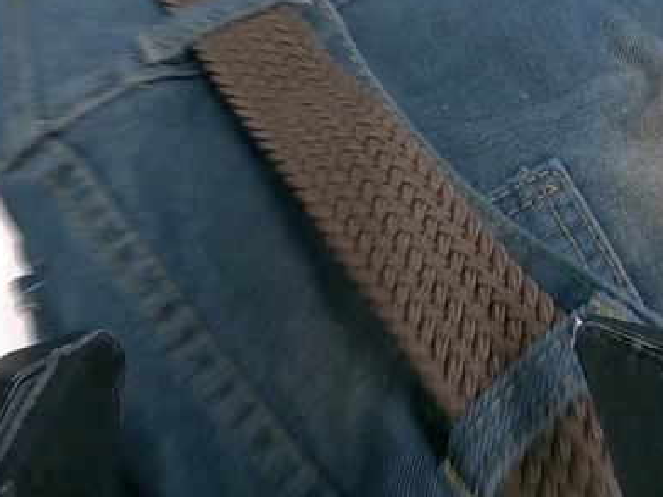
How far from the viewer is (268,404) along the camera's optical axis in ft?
0.404

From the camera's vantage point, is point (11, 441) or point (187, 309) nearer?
point (11, 441)

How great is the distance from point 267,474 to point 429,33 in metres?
0.111

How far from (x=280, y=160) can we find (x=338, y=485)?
0.214 feet

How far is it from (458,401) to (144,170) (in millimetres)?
81

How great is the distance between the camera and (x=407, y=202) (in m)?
0.130

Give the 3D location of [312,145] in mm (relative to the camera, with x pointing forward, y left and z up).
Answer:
(139, 4, 21)

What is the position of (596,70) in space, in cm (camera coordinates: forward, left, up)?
(15.5, -6.0, 4.0)

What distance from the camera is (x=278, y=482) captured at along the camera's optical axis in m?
0.117

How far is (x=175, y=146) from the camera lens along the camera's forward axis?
14.6cm

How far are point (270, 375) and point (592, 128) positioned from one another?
3.40 inches

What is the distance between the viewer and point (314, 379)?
125mm

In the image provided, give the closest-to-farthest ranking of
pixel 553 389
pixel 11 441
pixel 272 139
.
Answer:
pixel 11 441
pixel 553 389
pixel 272 139

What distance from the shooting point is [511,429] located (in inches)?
4.24

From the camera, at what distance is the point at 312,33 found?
16.5cm

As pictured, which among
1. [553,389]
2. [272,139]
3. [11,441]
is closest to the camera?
[11,441]

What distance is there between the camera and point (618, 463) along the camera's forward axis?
0.291 ft

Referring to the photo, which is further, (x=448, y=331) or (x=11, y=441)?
(x=448, y=331)

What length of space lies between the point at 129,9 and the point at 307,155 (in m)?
0.072

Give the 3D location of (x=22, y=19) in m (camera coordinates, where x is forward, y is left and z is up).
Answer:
(0.169, 0.079, 0.058)

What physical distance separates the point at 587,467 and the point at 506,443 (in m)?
0.013

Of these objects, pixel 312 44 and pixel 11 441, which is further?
pixel 312 44

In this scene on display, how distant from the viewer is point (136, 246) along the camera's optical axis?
13.6 cm
